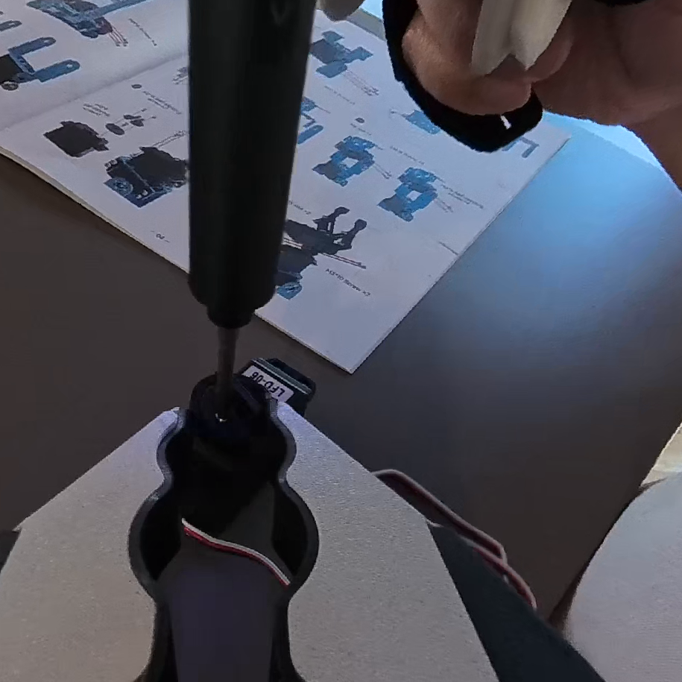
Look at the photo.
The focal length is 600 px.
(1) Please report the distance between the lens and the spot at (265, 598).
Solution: 16.4 centimeters.
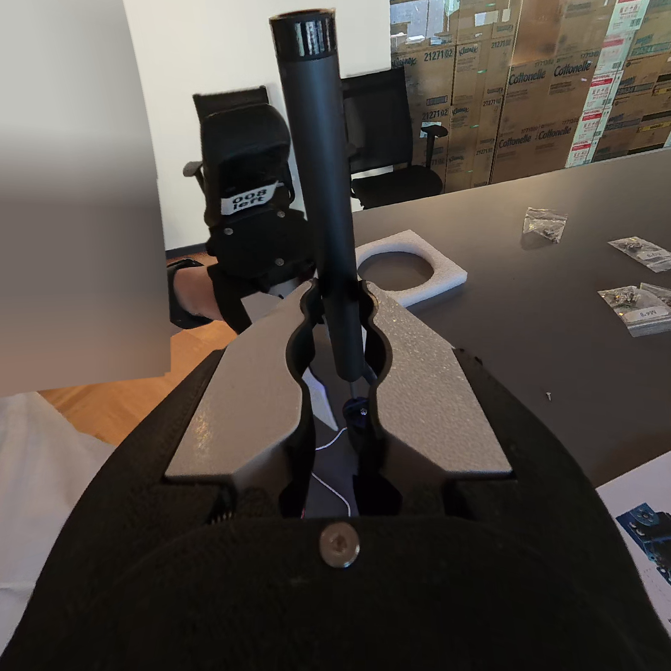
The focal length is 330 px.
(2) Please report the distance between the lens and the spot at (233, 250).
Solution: 22.6 centimeters.
